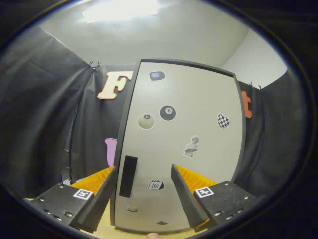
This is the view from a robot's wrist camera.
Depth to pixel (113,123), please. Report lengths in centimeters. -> 70.2
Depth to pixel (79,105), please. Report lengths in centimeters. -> 72.0
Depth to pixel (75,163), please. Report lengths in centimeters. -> 59.6
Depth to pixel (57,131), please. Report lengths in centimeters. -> 55.1
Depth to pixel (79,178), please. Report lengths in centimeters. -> 56.3
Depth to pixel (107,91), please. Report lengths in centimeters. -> 77.8
